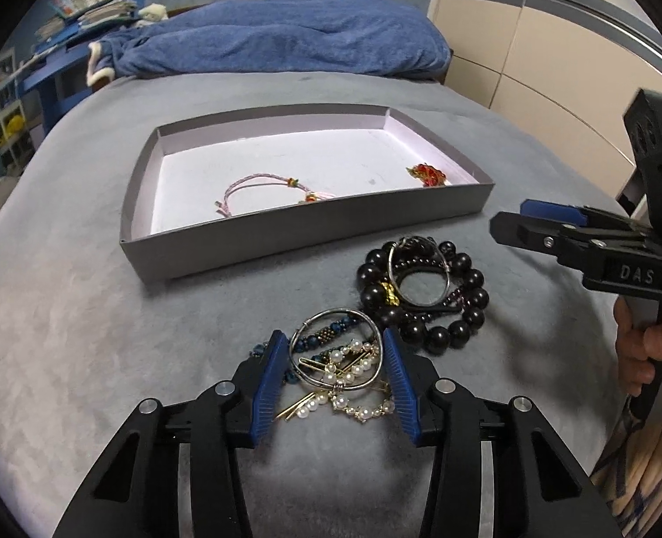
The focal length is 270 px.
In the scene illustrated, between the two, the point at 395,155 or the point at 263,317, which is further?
the point at 395,155

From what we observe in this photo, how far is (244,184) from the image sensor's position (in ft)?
0.69

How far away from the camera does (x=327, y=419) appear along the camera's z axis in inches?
4.13

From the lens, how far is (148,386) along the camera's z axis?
10.0 centimetres

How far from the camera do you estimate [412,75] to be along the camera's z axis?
808mm

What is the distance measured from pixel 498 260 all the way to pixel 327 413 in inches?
6.98

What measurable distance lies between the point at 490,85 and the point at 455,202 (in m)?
1.58

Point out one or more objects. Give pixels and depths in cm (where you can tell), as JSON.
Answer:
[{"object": "red beaded ornament", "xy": [426, 174], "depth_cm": 24.7}, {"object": "bed cover", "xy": [95, 331]}, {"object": "pink cord bracelet", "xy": [257, 191]}, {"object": "black bead bracelets", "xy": [424, 296]}, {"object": "grey box", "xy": [292, 244], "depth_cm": 16.1}]

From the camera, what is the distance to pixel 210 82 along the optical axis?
0.51 meters

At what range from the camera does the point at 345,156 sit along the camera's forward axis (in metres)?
0.26

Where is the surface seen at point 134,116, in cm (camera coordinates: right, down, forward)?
(-36.8, -28.5, 34.1)

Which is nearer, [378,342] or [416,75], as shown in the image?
[378,342]

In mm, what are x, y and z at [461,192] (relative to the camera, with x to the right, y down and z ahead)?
(104, -61, 193)

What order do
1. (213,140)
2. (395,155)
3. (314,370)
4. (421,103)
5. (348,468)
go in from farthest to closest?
1. (421,103)
2. (395,155)
3. (213,140)
4. (314,370)
5. (348,468)

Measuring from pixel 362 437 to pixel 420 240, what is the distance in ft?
0.40

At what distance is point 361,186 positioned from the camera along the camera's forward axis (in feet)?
0.74

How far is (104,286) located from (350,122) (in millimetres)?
315

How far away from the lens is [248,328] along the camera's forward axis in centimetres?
13.0
